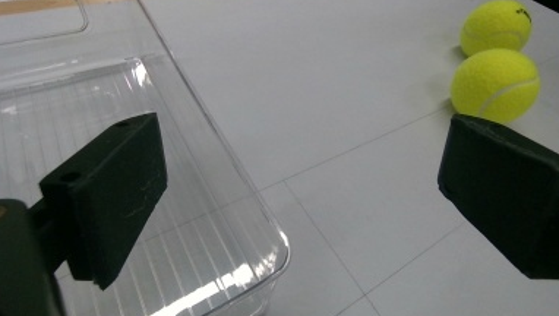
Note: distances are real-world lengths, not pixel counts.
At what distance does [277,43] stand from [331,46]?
2.38 inches

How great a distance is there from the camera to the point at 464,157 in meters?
0.083

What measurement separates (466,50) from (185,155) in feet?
1.090

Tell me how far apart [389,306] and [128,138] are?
0.173m

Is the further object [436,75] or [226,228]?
[436,75]

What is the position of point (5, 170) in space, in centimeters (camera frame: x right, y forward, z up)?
(-18.0, 20.8, -0.8)

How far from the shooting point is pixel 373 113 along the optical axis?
0.948ft

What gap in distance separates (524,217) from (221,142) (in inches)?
4.59

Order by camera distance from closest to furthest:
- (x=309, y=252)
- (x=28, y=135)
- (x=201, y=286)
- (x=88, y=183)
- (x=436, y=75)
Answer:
(x=88, y=183) < (x=201, y=286) < (x=309, y=252) < (x=28, y=135) < (x=436, y=75)

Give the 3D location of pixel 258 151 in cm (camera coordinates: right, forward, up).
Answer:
(-1.6, 24.3, 0.5)

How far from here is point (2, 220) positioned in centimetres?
5.8

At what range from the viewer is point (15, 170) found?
20.9 centimetres

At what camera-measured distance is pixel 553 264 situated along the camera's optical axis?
6.5 cm

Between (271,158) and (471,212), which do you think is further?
(271,158)

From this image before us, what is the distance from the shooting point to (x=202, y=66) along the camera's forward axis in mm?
303

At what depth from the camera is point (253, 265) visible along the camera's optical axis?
189 mm

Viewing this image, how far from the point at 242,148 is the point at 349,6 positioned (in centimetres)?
28.7

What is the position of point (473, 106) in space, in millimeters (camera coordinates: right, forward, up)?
(167, 271, 45)

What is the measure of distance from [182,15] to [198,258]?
0.939 feet

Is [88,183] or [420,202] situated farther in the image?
[420,202]

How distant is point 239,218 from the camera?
0.680 ft

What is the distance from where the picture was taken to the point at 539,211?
64mm

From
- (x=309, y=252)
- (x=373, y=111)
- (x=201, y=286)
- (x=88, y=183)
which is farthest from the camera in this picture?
(x=373, y=111)
